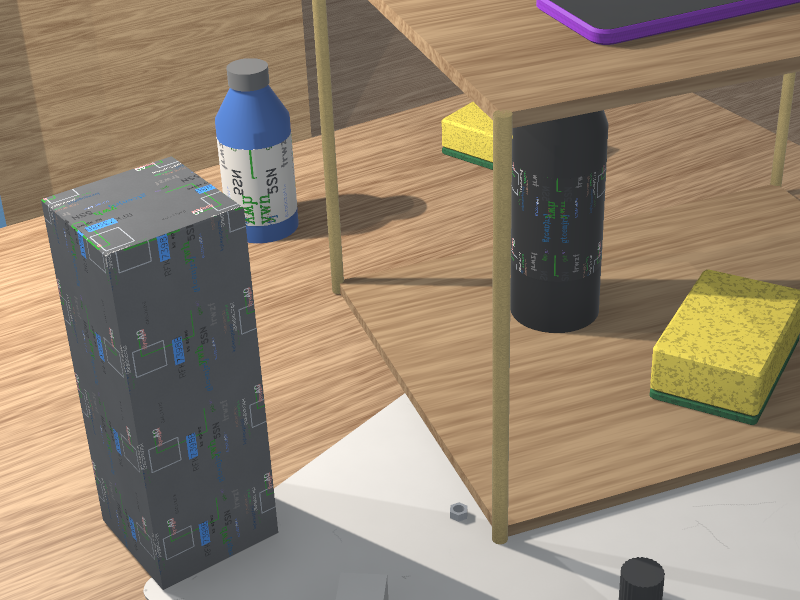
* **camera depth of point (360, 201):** 111.1cm
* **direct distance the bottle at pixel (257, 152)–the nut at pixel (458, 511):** 35.0cm
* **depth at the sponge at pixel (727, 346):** 84.0cm
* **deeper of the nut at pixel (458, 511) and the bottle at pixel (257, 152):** the bottle
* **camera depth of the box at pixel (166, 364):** 68.2cm
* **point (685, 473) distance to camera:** 80.1cm
